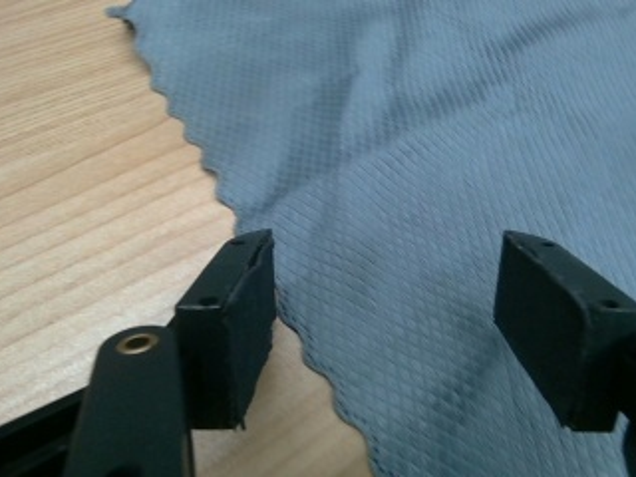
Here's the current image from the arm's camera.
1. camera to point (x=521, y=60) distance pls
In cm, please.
16.2 cm
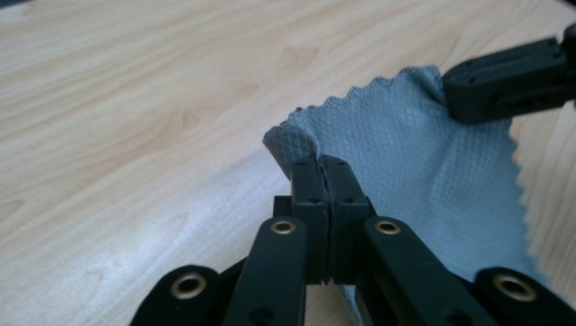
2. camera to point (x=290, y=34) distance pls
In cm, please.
26.0 cm
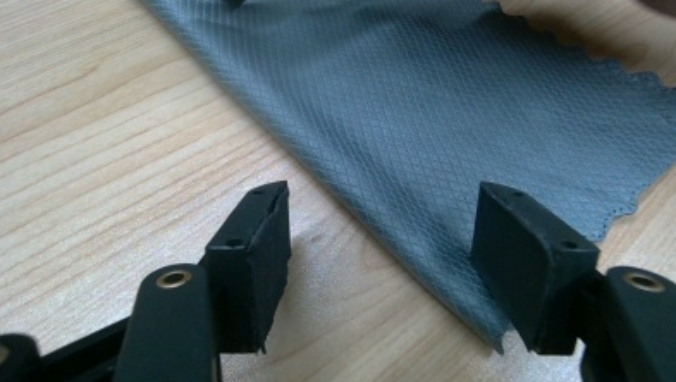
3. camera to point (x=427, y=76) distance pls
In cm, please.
14.2 cm
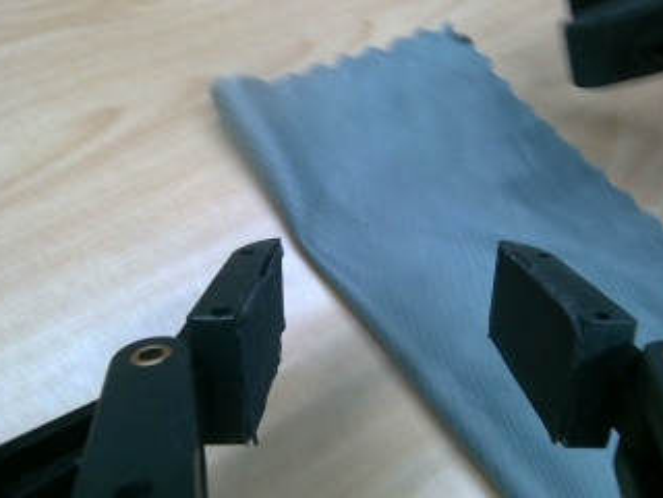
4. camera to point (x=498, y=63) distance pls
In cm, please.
20.5 cm
